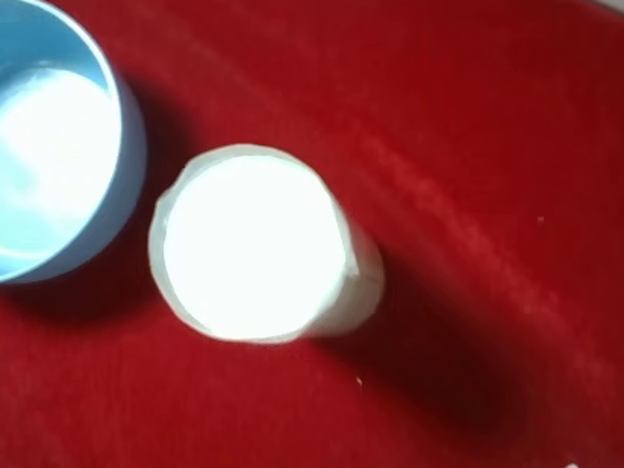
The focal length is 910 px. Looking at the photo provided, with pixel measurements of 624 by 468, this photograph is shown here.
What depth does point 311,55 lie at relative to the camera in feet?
1.24

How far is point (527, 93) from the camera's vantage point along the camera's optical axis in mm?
365

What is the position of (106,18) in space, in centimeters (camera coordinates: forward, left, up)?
(39.1, 8.9, 9.4)

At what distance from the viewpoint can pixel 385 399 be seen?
35.8 centimetres

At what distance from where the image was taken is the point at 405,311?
1.183 feet

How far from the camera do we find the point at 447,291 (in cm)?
36.0

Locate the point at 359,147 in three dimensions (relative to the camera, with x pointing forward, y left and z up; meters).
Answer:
(0.371, -0.019, 0.035)

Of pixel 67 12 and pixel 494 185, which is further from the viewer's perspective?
pixel 67 12

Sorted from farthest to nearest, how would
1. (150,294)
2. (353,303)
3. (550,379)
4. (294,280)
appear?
(150,294) → (550,379) → (353,303) → (294,280)

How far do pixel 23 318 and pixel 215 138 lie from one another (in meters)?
0.11

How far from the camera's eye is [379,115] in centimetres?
37.1

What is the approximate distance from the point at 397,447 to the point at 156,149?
15.5 cm

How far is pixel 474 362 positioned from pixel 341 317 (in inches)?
3.65

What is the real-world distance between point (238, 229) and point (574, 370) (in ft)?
0.59

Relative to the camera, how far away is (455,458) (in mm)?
352

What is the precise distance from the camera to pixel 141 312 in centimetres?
37.4

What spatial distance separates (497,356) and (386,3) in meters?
0.15

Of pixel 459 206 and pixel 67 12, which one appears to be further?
pixel 67 12

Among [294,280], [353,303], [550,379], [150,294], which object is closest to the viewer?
[294,280]

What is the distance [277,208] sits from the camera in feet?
0.73

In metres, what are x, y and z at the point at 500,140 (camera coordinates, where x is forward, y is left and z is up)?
(0.364, -0.075, 0.037)

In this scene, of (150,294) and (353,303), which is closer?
(353,303)

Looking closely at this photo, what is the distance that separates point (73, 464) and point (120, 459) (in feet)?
0.07
